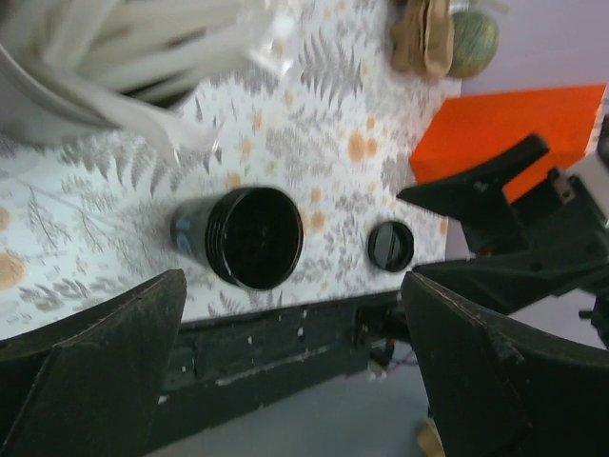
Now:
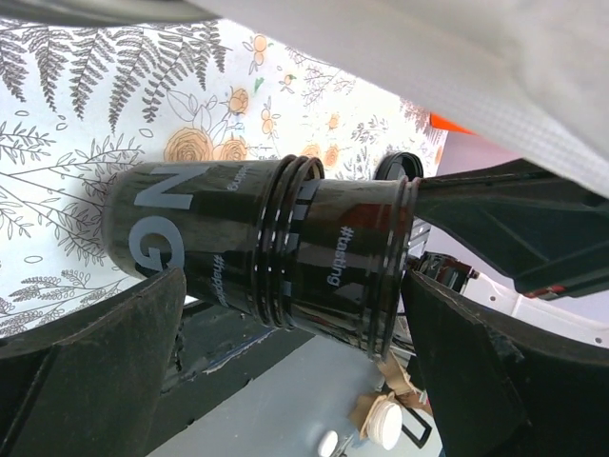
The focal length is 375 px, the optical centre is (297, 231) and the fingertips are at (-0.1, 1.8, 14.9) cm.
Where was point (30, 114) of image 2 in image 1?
[110, 187]
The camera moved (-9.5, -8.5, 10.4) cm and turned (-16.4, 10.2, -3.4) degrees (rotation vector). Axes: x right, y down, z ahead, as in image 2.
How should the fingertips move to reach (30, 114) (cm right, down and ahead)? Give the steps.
In image 1: (110, 187)
Lens distortion: small
With the camera's turn undone = (110, 187) rotated by (16.4, -10.2, 3.4) degrees = (1, 41)
Disparity in y = 41 − 114 = -73 px
Pixels from centre = 41 − 231 = -190 px
Depth = (focal length × move down − pixels from centre × move ahead) / disparity = (375 × (-8.5) − (-190) × 10.4) / (-73) = (-3187.5 − (-1976)) / (-73) = -1211.5 / (-73) = 16.6 cm
Right of the camera ≈ -12.0 cm
Down from the camera ≈ -5.3 cm
Offset = (right, down, depth) − fingertips = (-12.0, -5.3, 16.6) − (-0.1, 1.8, 14.9) = (-11.9, -7.1, 1.7) cm
Between the fingers? no
